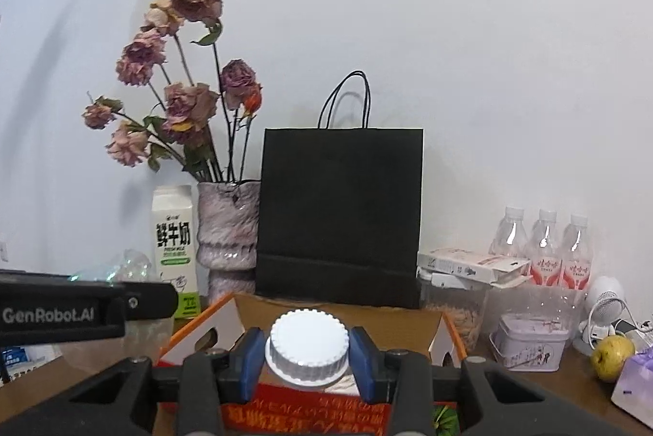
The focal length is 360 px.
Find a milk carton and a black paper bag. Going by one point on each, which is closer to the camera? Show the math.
Milk carton: at (175, 246), depth ≈ 59.1 cm
Black paper bag: at (340, 217), depth ≈ 52.8 cm
Comparison: 52.8 < 59.1
Closer: black paper bag
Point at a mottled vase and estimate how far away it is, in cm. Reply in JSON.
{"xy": [229, 232], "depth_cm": 58.4}
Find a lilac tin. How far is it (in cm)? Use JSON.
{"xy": [530, 345], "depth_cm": 43.0}
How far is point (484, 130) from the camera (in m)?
0.525
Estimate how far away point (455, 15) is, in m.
0.492
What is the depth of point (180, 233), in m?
0.589
